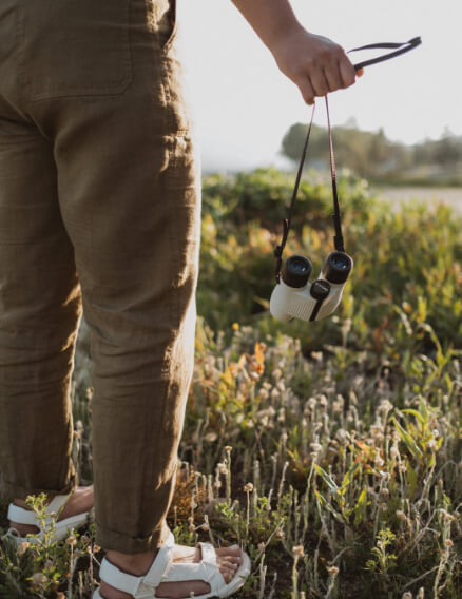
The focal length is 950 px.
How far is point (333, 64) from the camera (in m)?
1.145
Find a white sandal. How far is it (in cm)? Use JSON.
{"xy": [175, 574], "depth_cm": 127.9}
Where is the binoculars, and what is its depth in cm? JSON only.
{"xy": [307, 292], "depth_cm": 129.3}
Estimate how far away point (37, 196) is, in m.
1.194
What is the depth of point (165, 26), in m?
1.100
